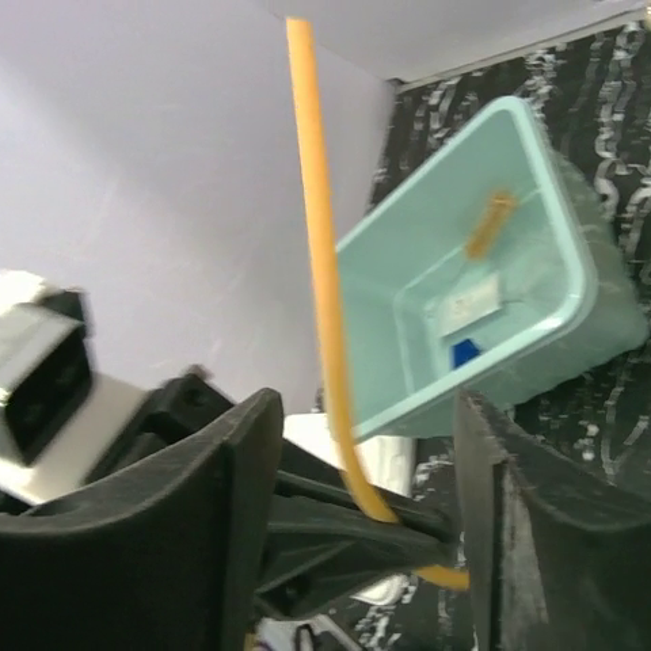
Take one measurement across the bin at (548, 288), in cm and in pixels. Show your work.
Physical span ~ 22.8 cm
Edge pixels: (408, 178), (517, 402)
Span in pixels = sqrt((517 - 408)**2 + (402 - 178)**2) = 249 px
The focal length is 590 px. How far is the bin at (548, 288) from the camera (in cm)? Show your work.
Depth = focal length * physical span / span in pixels = 590 * 22.8 / 249 = 54.0 cm
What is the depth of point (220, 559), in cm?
9.3
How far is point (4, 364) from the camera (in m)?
0.184
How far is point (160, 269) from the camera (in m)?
0.749
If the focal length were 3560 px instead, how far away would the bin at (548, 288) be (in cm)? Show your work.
Depth = focal length * physical span / span in pixels = 3560 * 22.8 / 249 = 326.0 cm
